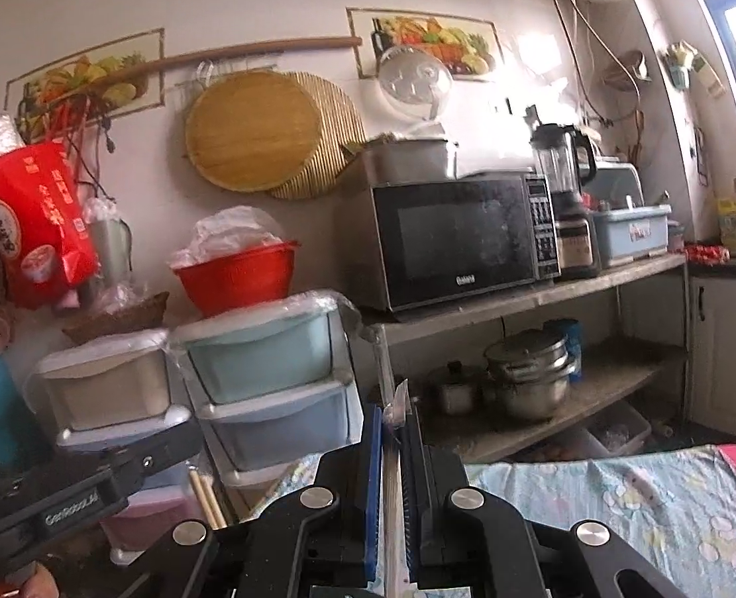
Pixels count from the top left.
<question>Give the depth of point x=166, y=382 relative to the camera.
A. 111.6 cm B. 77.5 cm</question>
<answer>B.</answer>
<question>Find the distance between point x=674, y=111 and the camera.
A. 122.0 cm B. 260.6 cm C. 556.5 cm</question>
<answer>A.</answer>
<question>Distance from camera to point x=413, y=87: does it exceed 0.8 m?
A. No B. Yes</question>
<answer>B.</answer>
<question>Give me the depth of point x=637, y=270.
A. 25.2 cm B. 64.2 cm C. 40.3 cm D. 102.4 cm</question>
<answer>D.</answer>
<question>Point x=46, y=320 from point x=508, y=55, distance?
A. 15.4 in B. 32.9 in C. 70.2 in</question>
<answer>C.</answer>
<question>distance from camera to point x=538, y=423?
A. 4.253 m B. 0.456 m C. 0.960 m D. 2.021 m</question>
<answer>C.</answer>
